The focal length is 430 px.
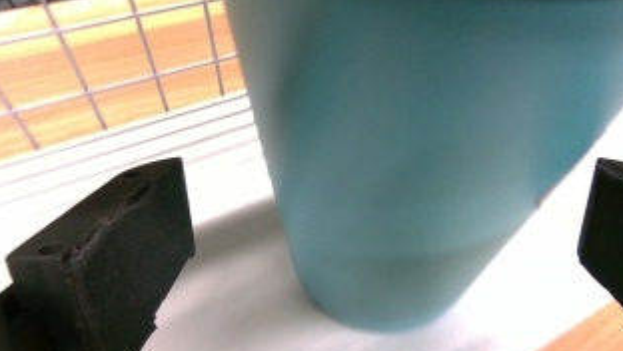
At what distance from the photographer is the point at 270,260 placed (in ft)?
0.537

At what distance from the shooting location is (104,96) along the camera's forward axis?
0.781ft

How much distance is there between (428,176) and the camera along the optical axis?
71 millimetres

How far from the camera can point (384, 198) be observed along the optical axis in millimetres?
79

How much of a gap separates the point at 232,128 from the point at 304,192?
126mm

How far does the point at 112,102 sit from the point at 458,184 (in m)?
0.210

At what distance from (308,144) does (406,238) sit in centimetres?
3.0

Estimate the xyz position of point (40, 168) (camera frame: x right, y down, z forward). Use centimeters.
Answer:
(-11.4, -0.3, 19.6)

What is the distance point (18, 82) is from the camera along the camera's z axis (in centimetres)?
24.6

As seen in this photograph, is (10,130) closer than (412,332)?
No

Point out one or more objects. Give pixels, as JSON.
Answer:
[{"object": "teal cup", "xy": [412, 138]}]

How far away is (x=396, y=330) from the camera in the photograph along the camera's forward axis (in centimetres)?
14.0

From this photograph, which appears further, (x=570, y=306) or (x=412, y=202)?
(x=570, y=306)

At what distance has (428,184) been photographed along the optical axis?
7.3 cm

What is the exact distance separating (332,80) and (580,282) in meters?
0.147

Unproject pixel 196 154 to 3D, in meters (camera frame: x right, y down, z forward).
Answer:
(-0.050, -0.009, 0.200)

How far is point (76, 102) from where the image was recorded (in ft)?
0.772

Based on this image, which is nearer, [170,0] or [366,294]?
[366,294]
